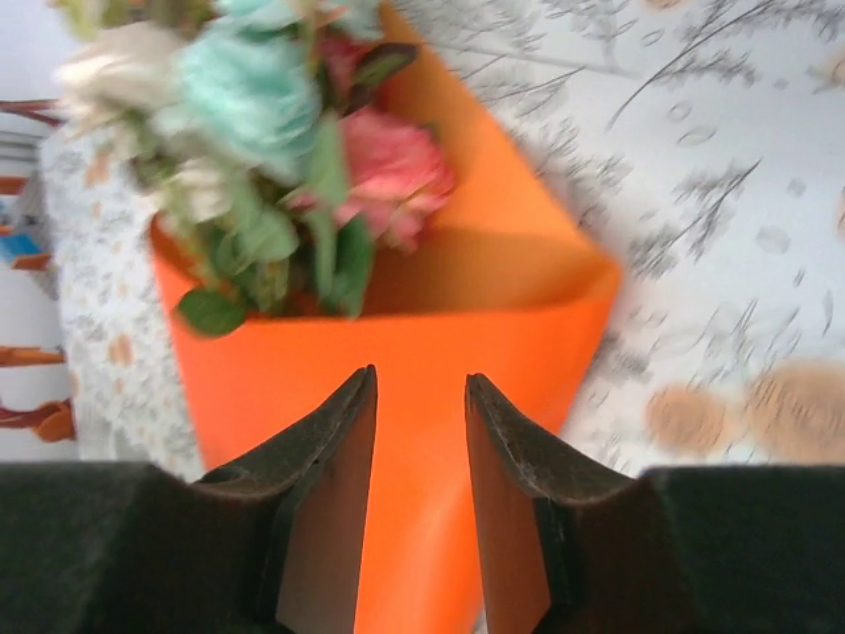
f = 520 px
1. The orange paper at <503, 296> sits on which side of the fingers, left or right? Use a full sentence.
The side of the gripper that the orange paper at <503, 296> is on is the right.
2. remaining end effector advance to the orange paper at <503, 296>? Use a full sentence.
The approach depth from the fingertips to the orange paper at <503, 296> is about 79 mm.
